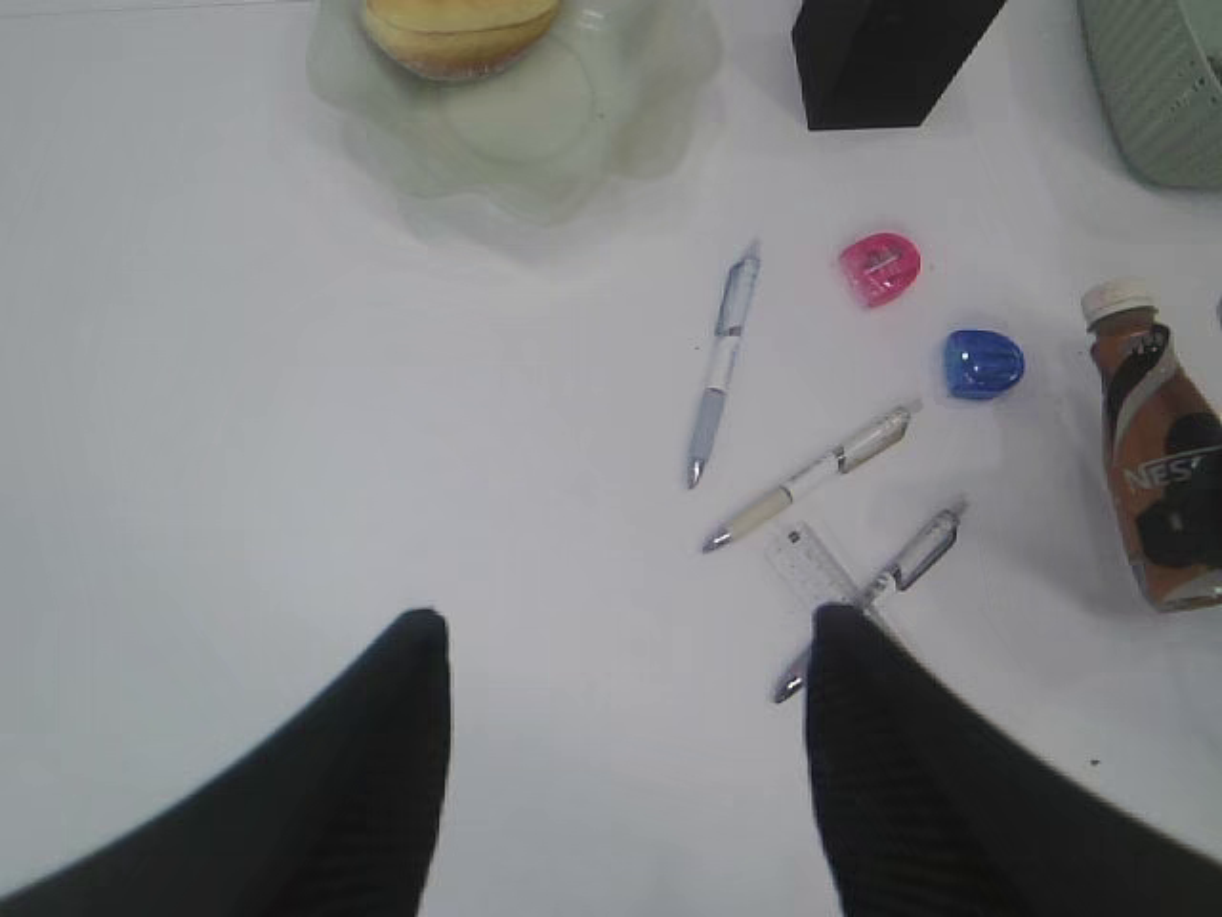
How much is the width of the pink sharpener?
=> 40 mm.
